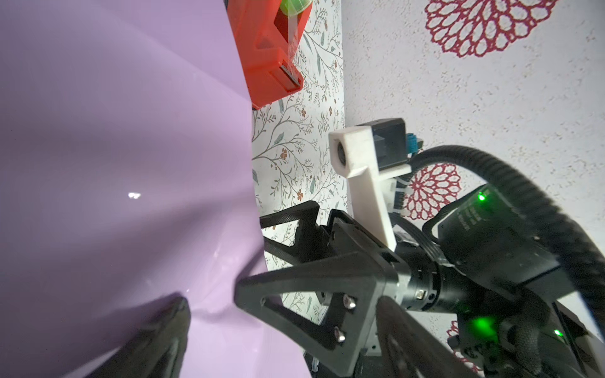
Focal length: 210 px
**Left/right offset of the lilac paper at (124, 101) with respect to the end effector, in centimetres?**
Around 4.7 cm left.

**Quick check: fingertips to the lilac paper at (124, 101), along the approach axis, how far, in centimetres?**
I'd say 0.6 cm.

